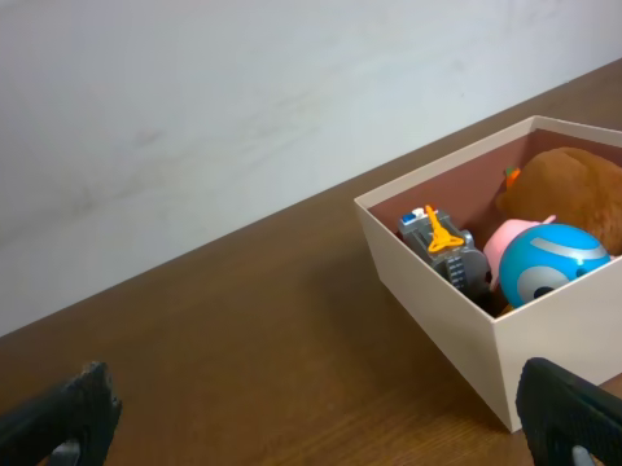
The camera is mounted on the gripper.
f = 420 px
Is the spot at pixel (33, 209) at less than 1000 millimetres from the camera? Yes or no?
Yes.

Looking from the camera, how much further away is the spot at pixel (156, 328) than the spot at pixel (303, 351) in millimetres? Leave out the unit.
119

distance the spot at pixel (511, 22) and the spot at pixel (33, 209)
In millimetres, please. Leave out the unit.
731

